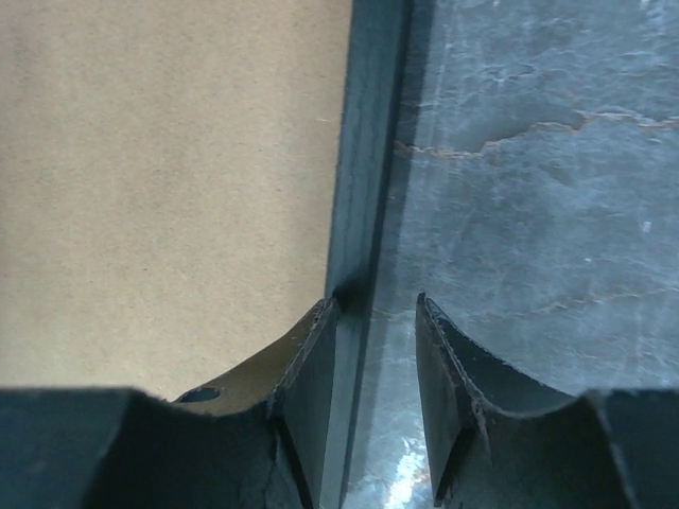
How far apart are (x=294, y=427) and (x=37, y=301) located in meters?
0.170

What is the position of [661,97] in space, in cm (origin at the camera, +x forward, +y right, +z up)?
(12.3, 9.2, 4.5)

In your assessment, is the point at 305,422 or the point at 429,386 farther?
the point at 429,386

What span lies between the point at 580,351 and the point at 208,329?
5.39 inches

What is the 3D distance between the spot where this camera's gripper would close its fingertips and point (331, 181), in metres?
0.043

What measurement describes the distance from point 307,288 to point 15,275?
0.126 metres

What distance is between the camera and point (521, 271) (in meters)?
0.149

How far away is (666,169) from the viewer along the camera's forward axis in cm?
12.8

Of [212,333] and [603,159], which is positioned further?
[212,333]

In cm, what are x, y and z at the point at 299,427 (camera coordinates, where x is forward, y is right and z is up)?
(8.2, -0.7, -3.1)

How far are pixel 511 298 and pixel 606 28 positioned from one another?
8.6 cm

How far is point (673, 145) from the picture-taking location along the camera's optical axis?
0.126 metres

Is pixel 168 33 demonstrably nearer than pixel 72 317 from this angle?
Yes

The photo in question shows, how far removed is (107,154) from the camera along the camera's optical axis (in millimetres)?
169

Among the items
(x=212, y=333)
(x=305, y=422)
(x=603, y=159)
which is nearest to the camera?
(x=305, y=422)

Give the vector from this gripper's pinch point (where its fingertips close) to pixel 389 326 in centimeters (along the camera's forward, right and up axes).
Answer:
(1.9, 0.7, -0.9)

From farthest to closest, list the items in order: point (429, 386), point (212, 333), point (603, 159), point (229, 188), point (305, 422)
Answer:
1. point (212, 333)
2. point (229, 188)
3. point (603, 159)
4. point (429, 386)
5. point (305, 422)

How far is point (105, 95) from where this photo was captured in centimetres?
16.2

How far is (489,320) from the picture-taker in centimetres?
15.7

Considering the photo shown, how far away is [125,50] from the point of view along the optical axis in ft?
0.509

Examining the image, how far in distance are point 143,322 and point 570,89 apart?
175mm

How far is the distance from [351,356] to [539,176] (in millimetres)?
90

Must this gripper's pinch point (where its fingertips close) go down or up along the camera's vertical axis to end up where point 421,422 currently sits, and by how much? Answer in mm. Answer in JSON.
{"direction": "down", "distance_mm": 49}

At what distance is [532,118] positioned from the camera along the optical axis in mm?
134

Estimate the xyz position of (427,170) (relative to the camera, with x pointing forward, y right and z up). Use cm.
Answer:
(14.7, 2.9, 2.7)

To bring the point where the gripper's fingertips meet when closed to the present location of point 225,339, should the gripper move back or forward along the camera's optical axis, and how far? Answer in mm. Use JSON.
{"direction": "forward", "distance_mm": 31}

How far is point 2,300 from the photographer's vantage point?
0.675 ft
